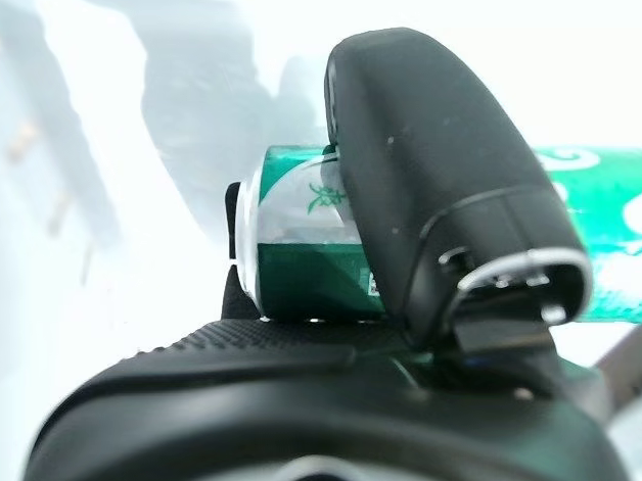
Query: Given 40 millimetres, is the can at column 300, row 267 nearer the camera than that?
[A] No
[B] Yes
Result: A
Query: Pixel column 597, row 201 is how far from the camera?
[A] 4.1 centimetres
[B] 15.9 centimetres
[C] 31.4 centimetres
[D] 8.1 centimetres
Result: D
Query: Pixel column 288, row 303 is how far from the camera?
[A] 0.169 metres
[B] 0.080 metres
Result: B
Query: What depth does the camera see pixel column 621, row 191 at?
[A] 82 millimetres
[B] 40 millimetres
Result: A
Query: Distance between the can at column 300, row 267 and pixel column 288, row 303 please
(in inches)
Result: 0.4 inches
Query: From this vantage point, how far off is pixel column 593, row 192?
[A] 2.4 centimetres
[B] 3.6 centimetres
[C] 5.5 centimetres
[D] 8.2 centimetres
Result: D
